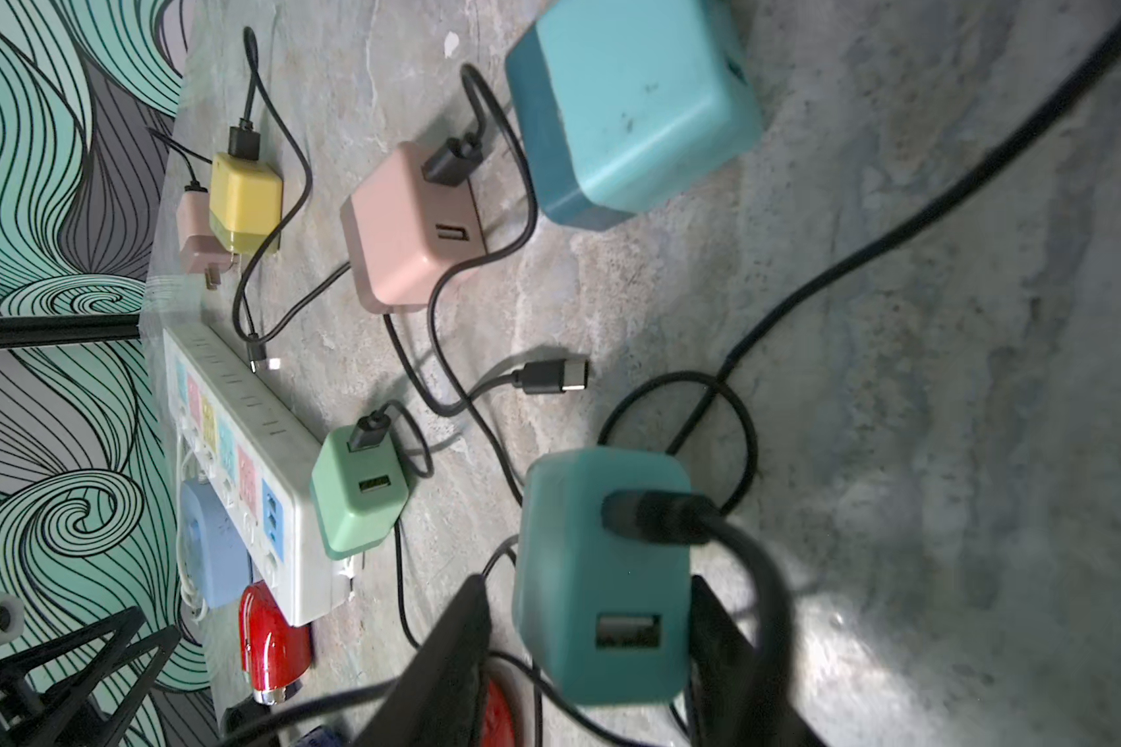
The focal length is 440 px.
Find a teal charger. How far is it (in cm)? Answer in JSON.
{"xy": [627, 670], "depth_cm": 7.2}
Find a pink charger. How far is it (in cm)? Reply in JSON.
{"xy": [412, 222], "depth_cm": 13.6}
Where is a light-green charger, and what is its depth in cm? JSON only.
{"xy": [359, 477], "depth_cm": 18.5}
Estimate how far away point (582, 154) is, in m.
0.090
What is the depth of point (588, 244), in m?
0.126
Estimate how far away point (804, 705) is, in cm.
10.0
